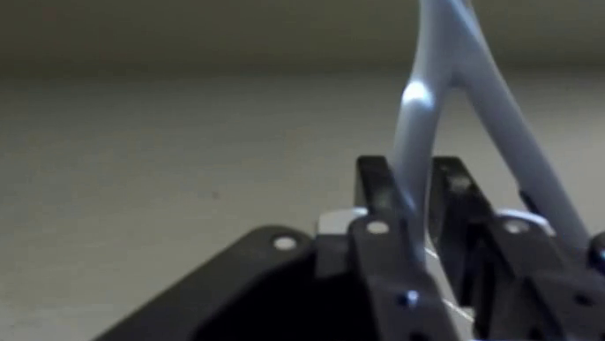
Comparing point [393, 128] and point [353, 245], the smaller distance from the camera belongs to point [353, 245].
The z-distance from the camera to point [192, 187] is 25.3 cm.
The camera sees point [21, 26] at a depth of 23.5 cm.
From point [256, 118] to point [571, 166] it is 16.4 cm.
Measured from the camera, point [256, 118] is 28.0 cm away.
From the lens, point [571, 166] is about 32.9 cm away.
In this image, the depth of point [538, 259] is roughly 11.6 cm.
